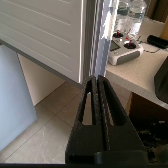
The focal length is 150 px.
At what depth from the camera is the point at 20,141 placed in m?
1.174

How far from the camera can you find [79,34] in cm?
38.6

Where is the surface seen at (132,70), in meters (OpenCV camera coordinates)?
(0.182, -0.051, 0.562)

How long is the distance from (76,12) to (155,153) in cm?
100.5

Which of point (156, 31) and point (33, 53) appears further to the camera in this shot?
point (156, 31)

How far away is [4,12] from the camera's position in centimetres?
52.2

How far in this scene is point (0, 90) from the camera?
866 mm

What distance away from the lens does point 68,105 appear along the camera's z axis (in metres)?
1.444

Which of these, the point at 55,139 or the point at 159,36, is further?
the point at 55,139

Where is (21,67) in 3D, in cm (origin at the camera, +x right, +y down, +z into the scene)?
(-41.3, -11.0, 98.9)

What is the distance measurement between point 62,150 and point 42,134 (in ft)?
0.693

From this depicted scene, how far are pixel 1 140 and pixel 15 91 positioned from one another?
389 millimetres

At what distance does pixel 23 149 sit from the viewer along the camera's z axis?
113.3cm

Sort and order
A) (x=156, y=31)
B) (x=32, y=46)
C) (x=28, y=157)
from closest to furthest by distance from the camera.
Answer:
(x=32, y=46) < (x=156, y=31) < (x=28, y=157)

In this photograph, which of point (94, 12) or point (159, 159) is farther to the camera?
point (159, 159)

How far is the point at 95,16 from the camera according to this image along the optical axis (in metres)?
0.346

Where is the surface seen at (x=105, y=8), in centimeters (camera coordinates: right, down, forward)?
(5.1, -17.6, 34.7)

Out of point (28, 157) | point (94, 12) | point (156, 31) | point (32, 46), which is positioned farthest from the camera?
point (28, 157)

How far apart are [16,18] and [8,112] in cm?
69.1

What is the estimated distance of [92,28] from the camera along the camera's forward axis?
363 mm

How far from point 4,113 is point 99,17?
2.951ft

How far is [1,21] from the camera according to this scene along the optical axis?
577 mm

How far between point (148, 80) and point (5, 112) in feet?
2.912
